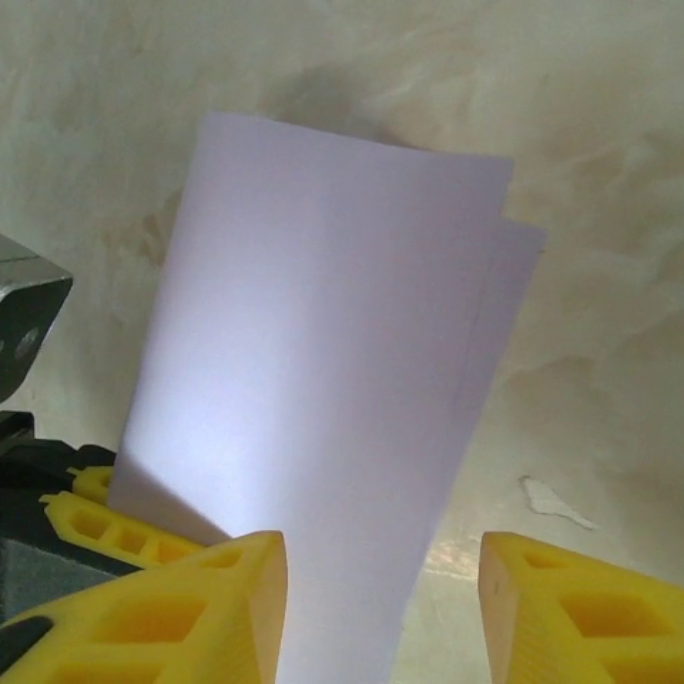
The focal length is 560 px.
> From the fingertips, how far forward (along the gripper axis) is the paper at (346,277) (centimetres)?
6.6 cm
